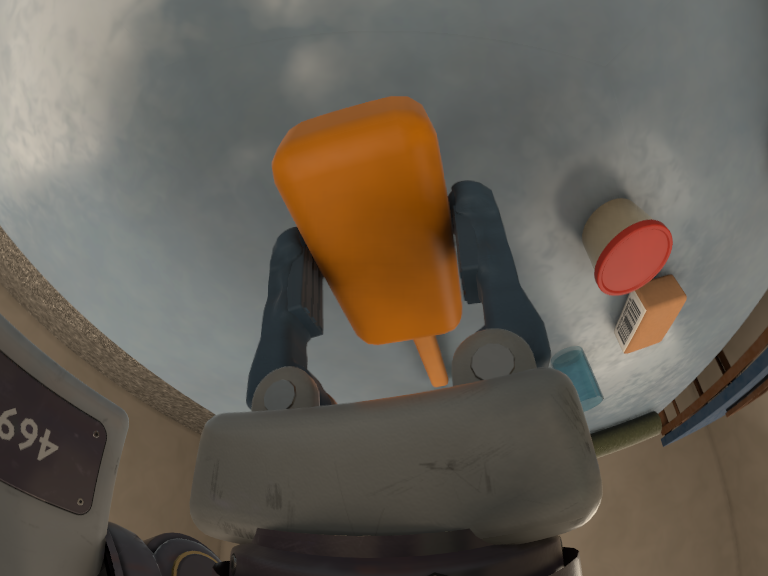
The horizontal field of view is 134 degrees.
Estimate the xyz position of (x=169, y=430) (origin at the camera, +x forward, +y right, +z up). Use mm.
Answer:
(2896, -2414, -1604)

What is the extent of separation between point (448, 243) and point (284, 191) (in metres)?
0.055

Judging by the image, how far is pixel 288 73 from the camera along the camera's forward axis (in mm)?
206

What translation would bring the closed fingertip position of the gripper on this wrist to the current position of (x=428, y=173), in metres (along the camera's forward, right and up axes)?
(-0.036, 0.013, 0.009)

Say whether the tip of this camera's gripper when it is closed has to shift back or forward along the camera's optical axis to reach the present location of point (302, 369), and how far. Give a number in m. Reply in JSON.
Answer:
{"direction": "back", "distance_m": 0.037}

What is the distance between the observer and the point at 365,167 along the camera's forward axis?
0.270 ft

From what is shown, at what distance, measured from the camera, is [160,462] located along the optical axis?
2605 millimetres

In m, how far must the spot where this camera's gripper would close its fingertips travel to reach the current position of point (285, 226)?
0.220

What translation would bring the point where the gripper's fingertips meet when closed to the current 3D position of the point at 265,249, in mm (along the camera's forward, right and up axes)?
(214, -127, 19)

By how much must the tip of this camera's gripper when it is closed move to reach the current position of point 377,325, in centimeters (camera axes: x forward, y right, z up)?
(1.2, -0.2, -3.7)

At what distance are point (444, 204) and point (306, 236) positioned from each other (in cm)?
4.4

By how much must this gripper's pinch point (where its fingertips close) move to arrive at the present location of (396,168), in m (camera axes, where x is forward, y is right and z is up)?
(-0.038, 0.004, 0.009)

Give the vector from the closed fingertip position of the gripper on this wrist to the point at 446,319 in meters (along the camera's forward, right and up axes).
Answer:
(0.011, 0.026, -0.035)

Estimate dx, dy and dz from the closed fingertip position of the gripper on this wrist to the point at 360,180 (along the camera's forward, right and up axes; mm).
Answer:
(-36, -6, 7)

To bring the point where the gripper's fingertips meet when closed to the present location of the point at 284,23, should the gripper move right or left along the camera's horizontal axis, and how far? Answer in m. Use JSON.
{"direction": "left", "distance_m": 0.071}

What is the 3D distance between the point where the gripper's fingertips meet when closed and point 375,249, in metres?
0.020

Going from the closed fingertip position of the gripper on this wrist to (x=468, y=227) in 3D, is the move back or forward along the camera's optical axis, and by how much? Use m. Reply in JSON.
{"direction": "back", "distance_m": 0.026}

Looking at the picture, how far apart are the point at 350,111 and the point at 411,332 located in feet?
0.294

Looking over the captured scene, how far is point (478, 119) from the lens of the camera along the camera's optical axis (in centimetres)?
23.8

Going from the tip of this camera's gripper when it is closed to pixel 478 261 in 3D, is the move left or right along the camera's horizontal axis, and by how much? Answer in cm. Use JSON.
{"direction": "right", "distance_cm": 2.6}
